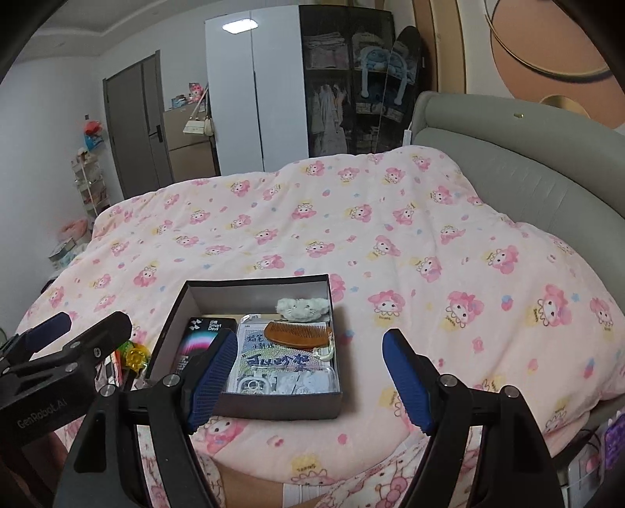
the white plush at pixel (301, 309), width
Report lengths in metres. Approximately 0.05m
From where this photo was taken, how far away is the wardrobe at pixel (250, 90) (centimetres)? Approximately 149cm
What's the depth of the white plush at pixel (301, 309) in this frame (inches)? Approximately 18in
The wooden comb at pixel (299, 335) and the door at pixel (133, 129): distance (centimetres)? Approximately 295cm
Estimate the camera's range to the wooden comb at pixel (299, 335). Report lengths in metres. Approximately 0.42m
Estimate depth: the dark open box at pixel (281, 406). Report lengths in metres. Approximately 0.29m
